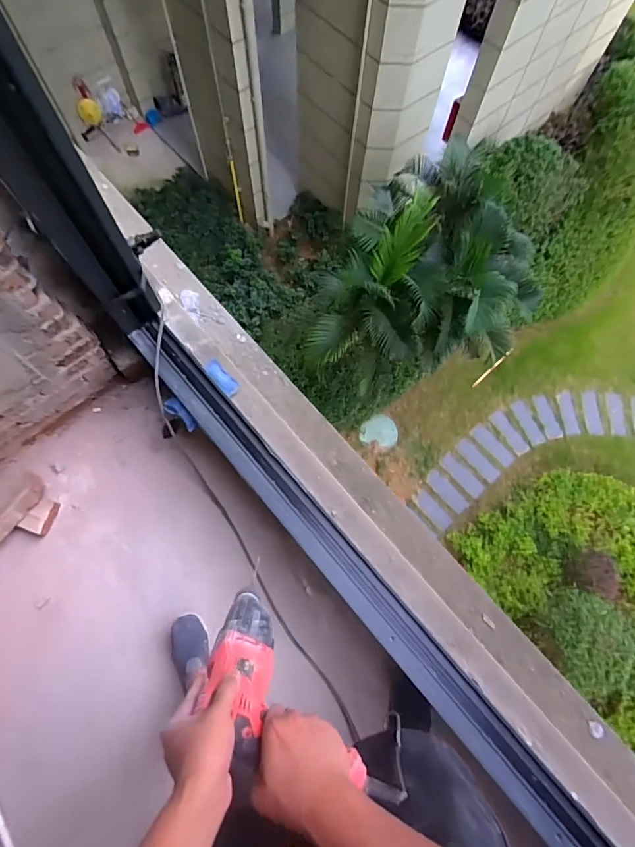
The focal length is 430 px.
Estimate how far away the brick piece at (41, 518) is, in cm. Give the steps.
Edges: (48, 499), (30, 534)
Actual span: about 12.6 cm
Apparent span = sqrt((48 - 30)^2 + (534 - 499)^2) = 39 px
Distance = focal length * actual span / apparent span = 430 * 12.6 / 39 = 138.9 cm
